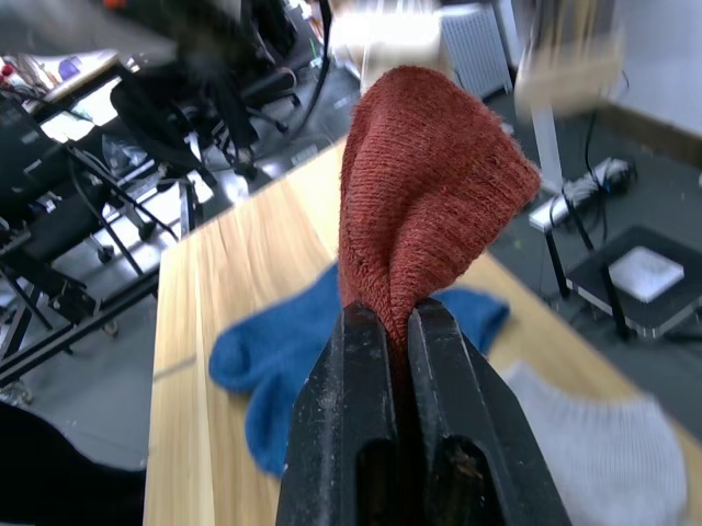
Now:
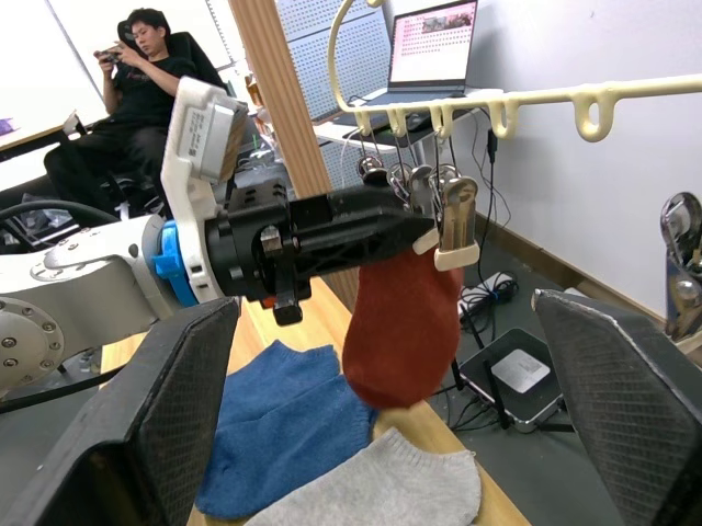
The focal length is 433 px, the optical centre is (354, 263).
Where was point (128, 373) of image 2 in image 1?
on the gripper
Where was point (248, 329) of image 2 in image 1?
[313, 243]
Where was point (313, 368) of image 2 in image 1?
hidden
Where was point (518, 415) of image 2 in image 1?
[642, 326]
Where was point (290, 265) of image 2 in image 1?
moved
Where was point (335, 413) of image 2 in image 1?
hidden
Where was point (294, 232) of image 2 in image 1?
moved
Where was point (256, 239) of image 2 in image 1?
moved
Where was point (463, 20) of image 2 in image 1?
out of view
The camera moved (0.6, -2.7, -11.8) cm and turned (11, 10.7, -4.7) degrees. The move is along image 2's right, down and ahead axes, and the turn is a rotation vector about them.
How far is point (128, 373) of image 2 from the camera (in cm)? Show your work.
Match in image 1: it moves with the camera, so can't triangulate
Depth ~ 6.7 cm
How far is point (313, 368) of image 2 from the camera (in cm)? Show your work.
Match in image 1: hidden, so can't triangulate
Depth ~ 47.1 cm
